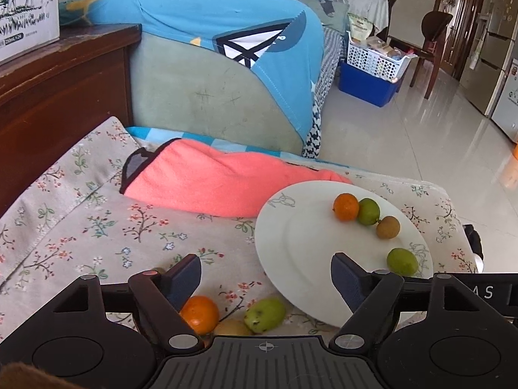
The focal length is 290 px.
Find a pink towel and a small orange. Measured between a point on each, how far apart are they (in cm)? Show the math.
Pink towel: at (185, 175), depth ≈ 32.9 cm
Small orange: at (346, 206), depth ≈ 32.2 cm
Gap across the image ≈ 19.2 cm
Depth gap = 32.9 - 32.2 = 0.7 cm
Straight-line distance = √(gap across the image² + depth gap²) = √(19.2² + 0.7²) = 19.2 cm
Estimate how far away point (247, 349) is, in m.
0.059
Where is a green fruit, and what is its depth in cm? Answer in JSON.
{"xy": [267, 313], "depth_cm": 20.9}
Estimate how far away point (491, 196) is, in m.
1.095
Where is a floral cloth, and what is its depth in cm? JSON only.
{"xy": [71, 225], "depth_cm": 27.2}
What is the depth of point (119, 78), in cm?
39.9
